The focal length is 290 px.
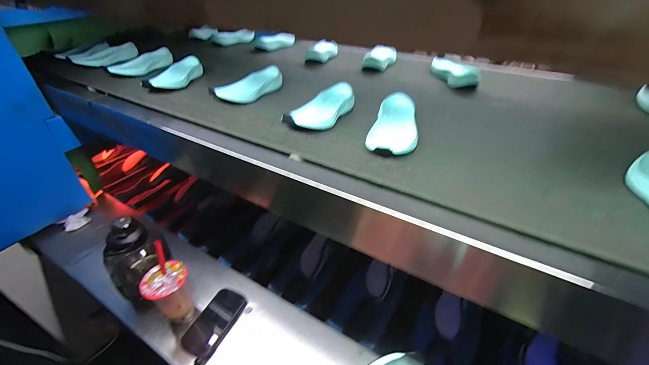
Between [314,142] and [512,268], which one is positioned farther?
[512,268]

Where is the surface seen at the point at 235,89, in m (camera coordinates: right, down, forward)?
(-0.209, -0.219, 0.686)

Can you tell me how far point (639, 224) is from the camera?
1.200 feet

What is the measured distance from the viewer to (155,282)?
2.048 ft

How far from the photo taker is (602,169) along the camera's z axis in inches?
18.55

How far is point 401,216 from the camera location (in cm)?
37.1

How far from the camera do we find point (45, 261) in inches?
37.46

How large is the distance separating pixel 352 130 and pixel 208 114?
33.1 centimetres

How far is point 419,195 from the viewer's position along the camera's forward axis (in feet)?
1.369

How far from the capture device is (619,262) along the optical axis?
0.323m

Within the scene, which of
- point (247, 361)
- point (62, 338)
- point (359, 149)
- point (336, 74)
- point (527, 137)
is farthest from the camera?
point (62, 338)

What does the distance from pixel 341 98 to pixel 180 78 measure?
448mm

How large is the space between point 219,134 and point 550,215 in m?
0.551

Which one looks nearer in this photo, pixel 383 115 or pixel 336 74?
pixel 383 115

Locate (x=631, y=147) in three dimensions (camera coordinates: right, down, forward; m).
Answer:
(0.551, -0.064, 0.523)

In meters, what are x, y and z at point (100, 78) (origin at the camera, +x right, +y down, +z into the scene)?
(-0.647, -0.300, 0.848)

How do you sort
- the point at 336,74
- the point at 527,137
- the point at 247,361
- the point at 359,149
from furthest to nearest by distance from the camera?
the point at 336,74, the point at 247,361, the point at 527,137, the point at 359,149

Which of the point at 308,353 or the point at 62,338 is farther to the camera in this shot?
the point at 62,338

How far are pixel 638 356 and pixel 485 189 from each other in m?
0.580

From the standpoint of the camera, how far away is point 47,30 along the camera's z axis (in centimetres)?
78.4

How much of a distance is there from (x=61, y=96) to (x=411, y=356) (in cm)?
96.5

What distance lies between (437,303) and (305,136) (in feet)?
1.781

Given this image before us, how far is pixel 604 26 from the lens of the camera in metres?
0.119
